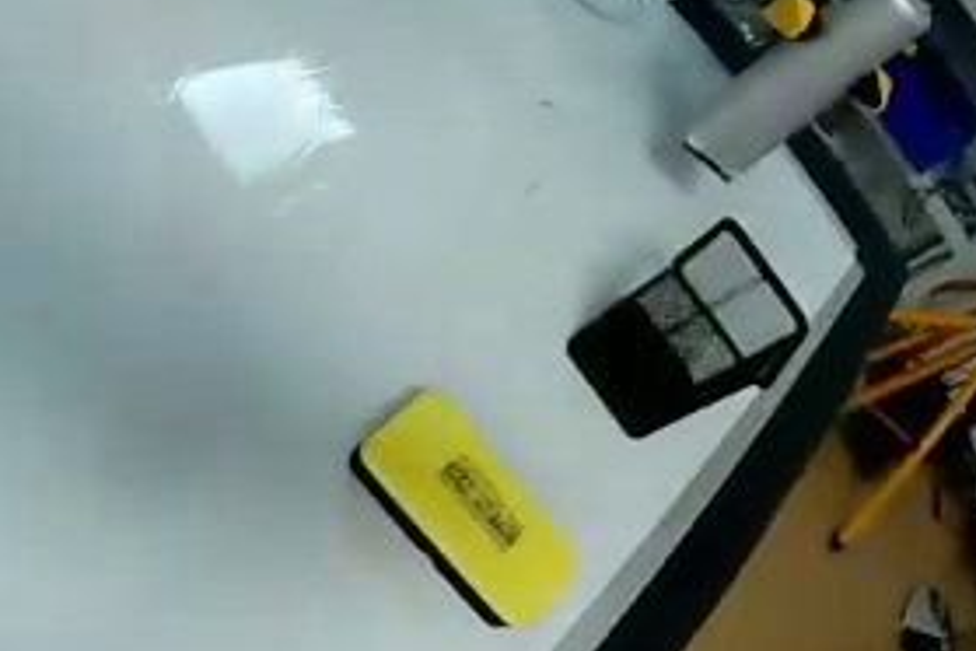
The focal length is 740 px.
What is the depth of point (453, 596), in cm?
33.2
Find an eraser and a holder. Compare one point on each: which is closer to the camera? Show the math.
Eraser: at (467, 505), depth ≈ 32.4 cm
Holder: at (690, 323), depth ≈ 35.9 cm
Depths: 32.4 < 35.9
Answer: eraser
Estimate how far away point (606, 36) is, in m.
0.568
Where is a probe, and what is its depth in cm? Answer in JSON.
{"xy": [809, 89], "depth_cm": 39.5}
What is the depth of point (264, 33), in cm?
37.9
